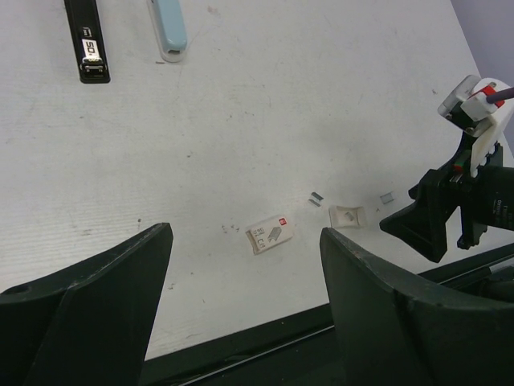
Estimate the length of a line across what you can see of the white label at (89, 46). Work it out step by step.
Real size ≈ 2.0 cm
Edges: (88, 39), (93, 58)
Apparent size = √((93 − 88)² + (58 − 39)²) = 20 px
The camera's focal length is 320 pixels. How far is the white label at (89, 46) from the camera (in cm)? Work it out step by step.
Distance = focal length × real size ÷ apparent size = 320 × 2.0 ÷ 20 = 32.0 cm
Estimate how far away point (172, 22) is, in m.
0.386
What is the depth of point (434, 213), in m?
0.288
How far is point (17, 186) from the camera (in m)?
0.310
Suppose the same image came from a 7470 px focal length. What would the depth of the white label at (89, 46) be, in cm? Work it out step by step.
Distance = focal length × real size ÷ apparent size = 7470 × 2.0 ÷ 20 = 747.0 cm
